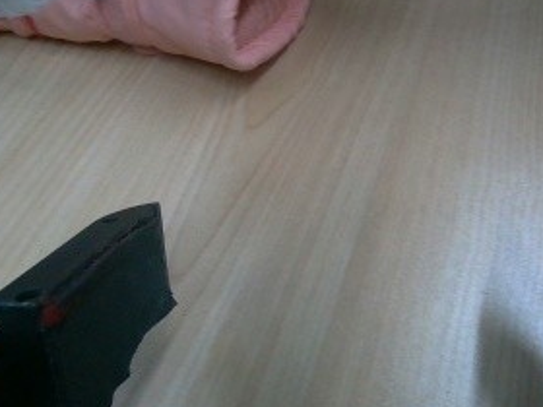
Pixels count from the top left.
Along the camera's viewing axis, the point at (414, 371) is 10.0 centimeters out.
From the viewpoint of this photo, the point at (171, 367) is 11.1 centimeters away.
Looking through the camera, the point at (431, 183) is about 12.8 centimeters away.
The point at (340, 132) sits 14.4 centimeters from the camera.
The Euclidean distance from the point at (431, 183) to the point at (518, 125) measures 4.0 centimeters.
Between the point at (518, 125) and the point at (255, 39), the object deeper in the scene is the point at (255, 39).
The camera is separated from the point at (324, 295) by 11.4 centimeters.
